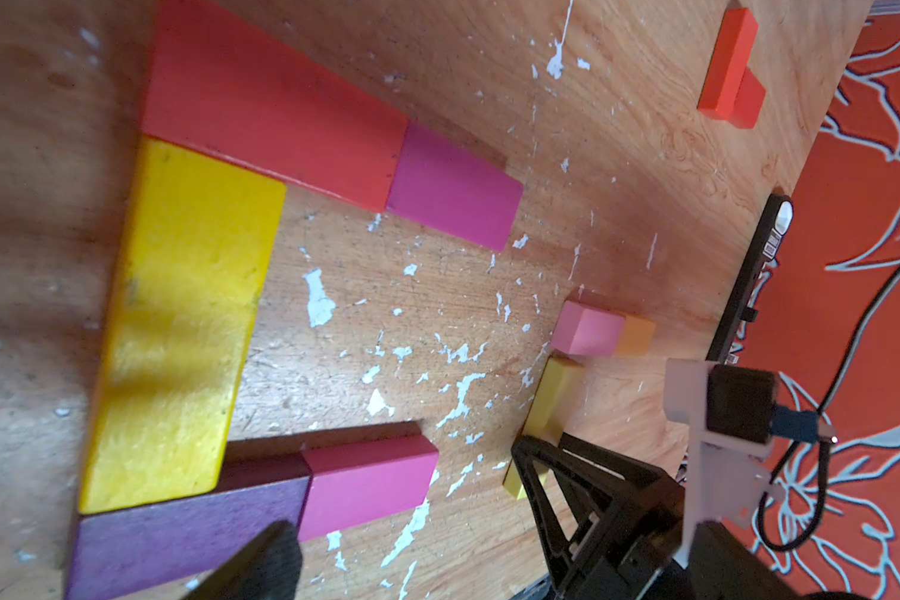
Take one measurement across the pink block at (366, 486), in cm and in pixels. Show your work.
Physical size ≈ 3.1 cm
Opposite edges: (360, 443), (372, 520)
Size in pixels = √((372 - 360)² + (520 - 443)²) = 78 px
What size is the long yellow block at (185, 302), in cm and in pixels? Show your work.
Physical size ≈ 8.8 cm
Opposite edges: (146, 503), (214, 160)
Size in pixels = √((214 - 146)² + (503 - 160)²) = 350 px
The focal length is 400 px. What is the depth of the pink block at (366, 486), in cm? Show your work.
Depth = focal length × physical size / size in pixels = 400 × 3.1 / 78 = 15.9 cm
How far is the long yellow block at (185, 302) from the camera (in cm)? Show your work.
Depth = focal length × physical size / size in pixels = 400 × 8.8 / 350 = 10.1 cm
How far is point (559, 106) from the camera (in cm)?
18.9
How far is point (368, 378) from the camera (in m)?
0.164
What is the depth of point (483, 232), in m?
0.161
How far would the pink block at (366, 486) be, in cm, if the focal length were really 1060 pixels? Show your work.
Depth = focal length × physical size / size in pixels = 1060 × 3.1 / 78 = 42.1 cm
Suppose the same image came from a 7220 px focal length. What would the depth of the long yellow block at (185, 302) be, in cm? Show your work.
Depth = focal length × physical size / size in pixels = 7220 × 8.8 / 350 = 181.5 cm
